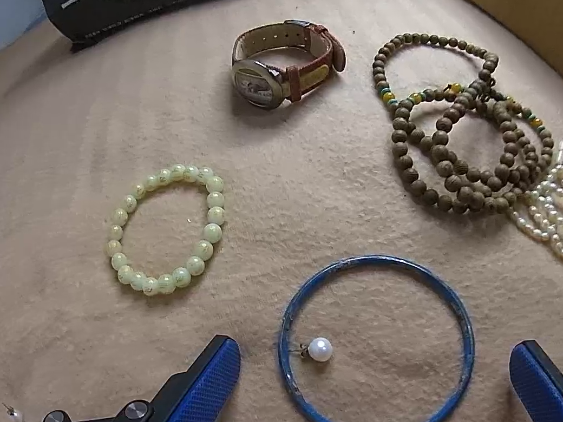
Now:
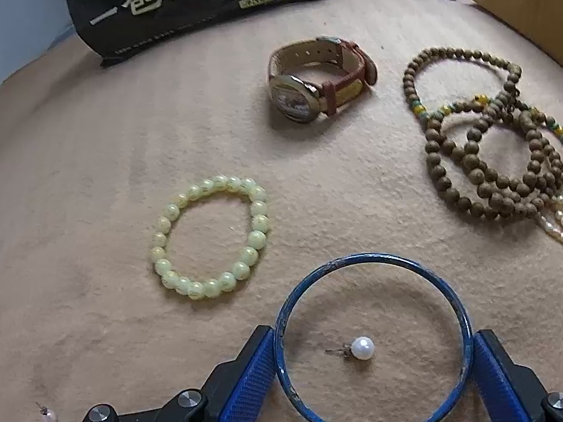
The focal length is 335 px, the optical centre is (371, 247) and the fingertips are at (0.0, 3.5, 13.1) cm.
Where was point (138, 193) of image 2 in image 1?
[98, 182]
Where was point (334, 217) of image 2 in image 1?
[292, 209]
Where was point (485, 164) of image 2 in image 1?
[455, 156]
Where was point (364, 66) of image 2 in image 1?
[332, 50]
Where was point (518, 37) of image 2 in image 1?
[497, 26]
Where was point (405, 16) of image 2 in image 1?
[380, 1]
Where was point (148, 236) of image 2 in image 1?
[106, 228]
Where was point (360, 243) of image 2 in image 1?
[319, 238]
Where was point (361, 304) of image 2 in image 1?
[319, 302]
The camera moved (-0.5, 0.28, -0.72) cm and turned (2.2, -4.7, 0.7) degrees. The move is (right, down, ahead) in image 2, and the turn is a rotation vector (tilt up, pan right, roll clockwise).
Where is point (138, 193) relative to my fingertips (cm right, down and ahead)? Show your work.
In image 1: (98, 182)
Lens distortion: too large to triangulate
Estimated depth ≈ 14.7 cm
Right of the camera ≈ -12.5 cm
Down from the camera ≈ -2.9 cm
Offset = (right, down, depth) - fingertips = (-12.5, -2.9, 14.7) - (0.0, 3.5, 13.1) = (-12.5, -6.4, 1.6) cm
Between the fingers? no
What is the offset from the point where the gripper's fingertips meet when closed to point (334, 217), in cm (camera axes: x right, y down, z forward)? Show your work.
In image 1: (292, 209)
Lens distortion: too large to triangulate
Estimated depth ≈ 14.3 cm
Right of the camera = (x - centre x) * depth / focal length = (334 - 371) * 14.3 / 335 = -1.6 cm
Down from the camera = (y - centre y) * depth / focal length = (217 - 247) * 14.3 / 335 = -1.3 cm
Offset = (right, down, depth) - fingertips = (-1.6, -1.3, 14.3) - (0.0, 3.5, 13.1) = (-1.6, -4.8, 1.2) cm
Between the fingers? no
